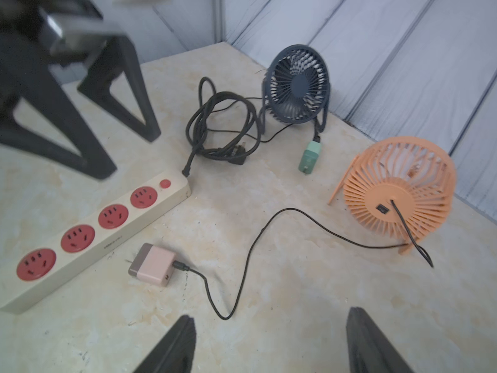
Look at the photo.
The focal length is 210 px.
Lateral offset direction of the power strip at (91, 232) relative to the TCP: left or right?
From what I can see, left.
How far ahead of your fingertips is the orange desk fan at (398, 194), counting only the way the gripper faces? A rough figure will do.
18 centimeters ahead.
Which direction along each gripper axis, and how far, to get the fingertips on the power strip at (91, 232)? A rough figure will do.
Move 22 centimeters left, 7 centimeters down and 16 centimeters forward.
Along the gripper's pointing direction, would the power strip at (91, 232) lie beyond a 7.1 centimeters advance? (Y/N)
Y
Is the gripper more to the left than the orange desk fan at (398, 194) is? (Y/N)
Y
